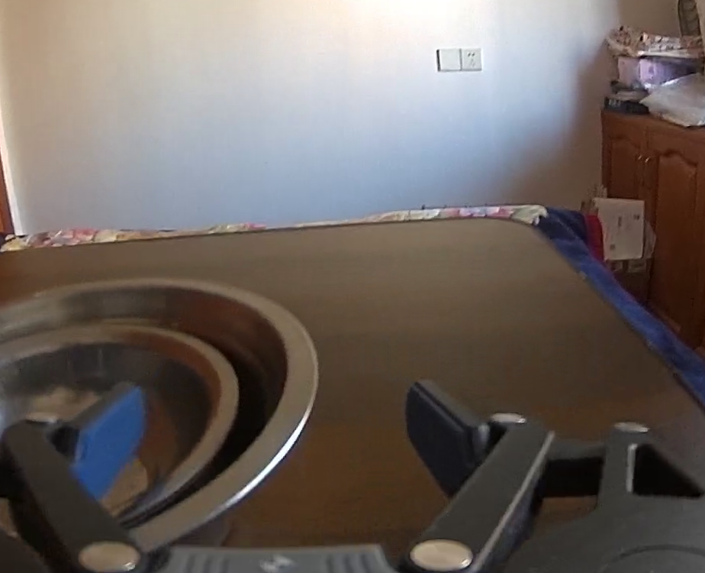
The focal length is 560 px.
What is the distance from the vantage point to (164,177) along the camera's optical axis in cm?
213.3

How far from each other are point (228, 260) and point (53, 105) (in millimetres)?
2094

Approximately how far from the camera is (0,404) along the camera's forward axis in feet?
0.558

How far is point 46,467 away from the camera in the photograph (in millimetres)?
74

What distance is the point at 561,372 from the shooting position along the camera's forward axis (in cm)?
25.0

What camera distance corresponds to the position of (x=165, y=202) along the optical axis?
7.111ft

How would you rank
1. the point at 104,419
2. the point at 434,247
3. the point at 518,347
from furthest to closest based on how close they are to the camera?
the point at 434,247 → the point at 518,347 → the point at 104,419

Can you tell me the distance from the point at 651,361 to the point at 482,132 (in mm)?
1946

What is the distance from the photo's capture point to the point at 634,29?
6.169 ft

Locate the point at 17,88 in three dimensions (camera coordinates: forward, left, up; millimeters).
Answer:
(1982, 1404, 841)

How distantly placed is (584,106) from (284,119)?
1181 mm

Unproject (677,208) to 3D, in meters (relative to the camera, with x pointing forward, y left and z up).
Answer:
(1.529, -1.017, 0.226)

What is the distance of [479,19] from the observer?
1.912m

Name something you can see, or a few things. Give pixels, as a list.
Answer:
- large steel bowl (276, 339)

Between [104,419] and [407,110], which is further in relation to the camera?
[407,110]

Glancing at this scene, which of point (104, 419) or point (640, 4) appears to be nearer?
point (104, 419)

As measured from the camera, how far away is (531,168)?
82.65 inches

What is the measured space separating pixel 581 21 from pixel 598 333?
2.065 meters
